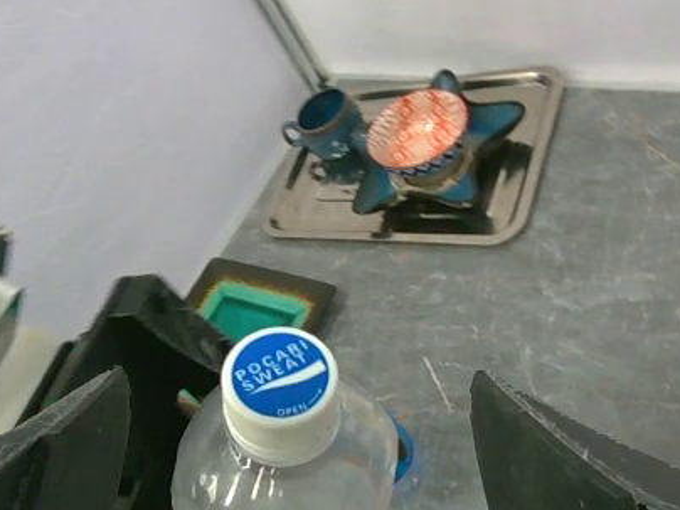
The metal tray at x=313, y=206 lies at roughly 33.6 in from the camera.
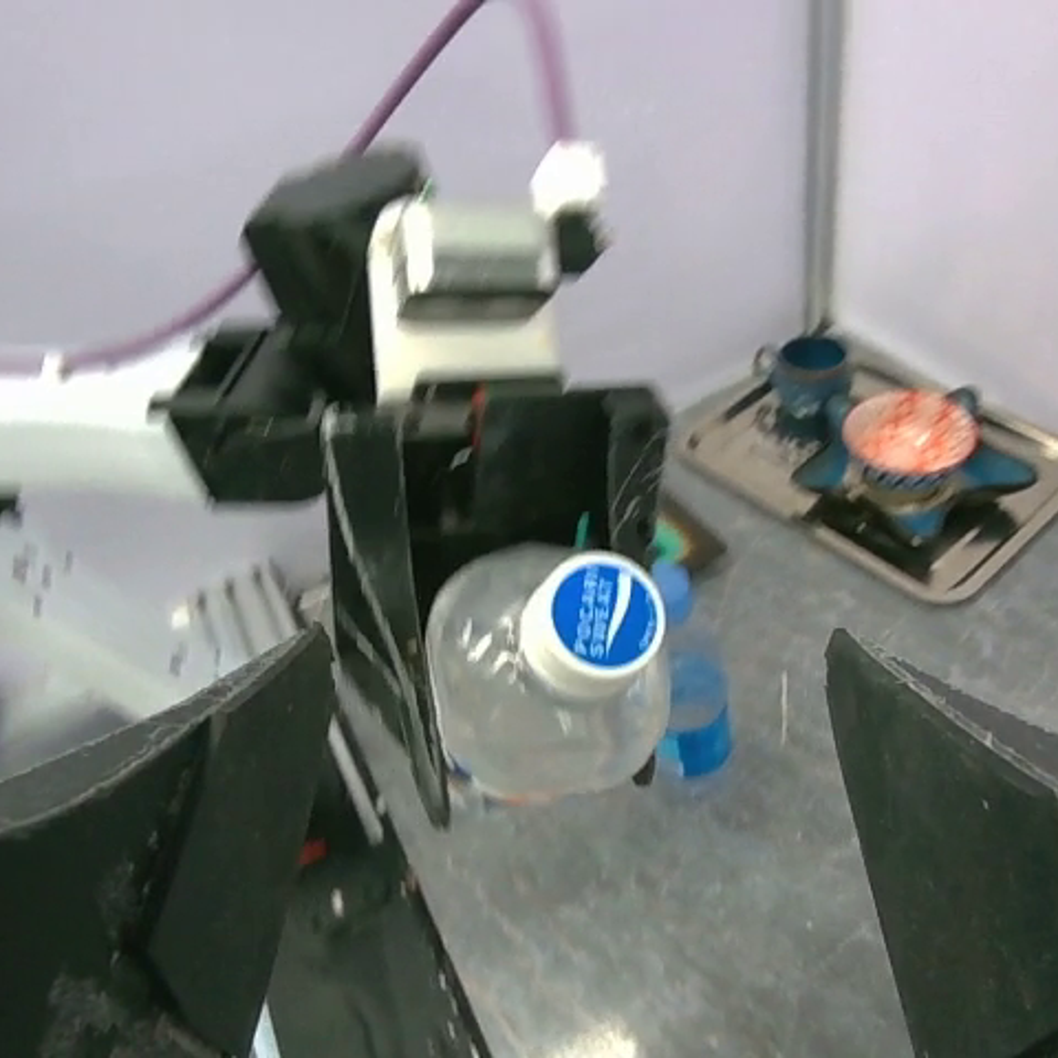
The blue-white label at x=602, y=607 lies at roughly 7.5 in from the camera.
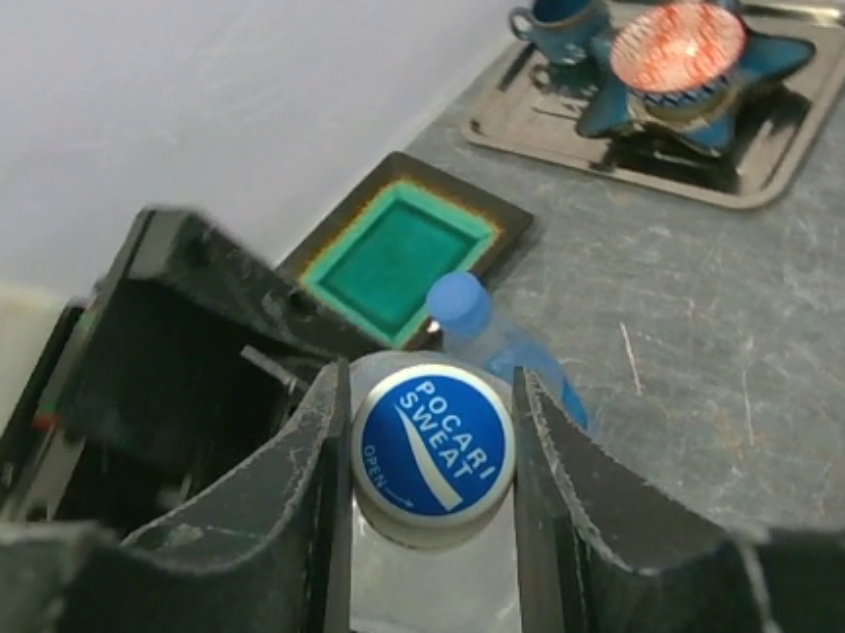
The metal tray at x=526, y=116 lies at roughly 32.0 in from the camera.
